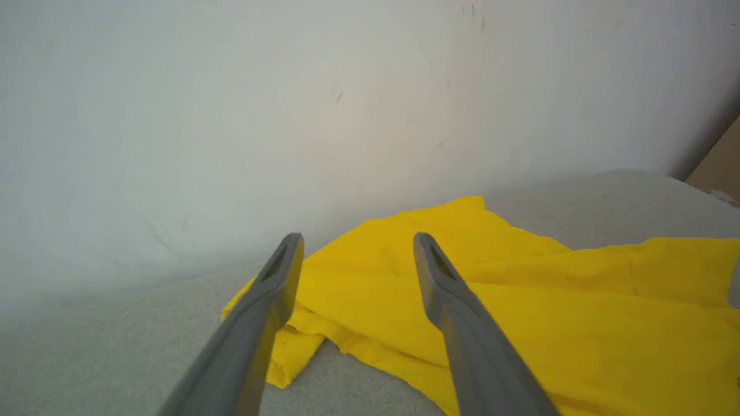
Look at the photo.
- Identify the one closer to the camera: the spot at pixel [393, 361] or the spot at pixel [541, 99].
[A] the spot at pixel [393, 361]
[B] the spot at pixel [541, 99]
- [A]
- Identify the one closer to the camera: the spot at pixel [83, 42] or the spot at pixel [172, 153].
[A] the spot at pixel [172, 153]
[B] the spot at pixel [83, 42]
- [B]
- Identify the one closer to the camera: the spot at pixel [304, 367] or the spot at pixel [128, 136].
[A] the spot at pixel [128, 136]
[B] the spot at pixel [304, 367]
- [B]
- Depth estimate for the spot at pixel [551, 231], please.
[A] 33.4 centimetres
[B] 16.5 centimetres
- [A]
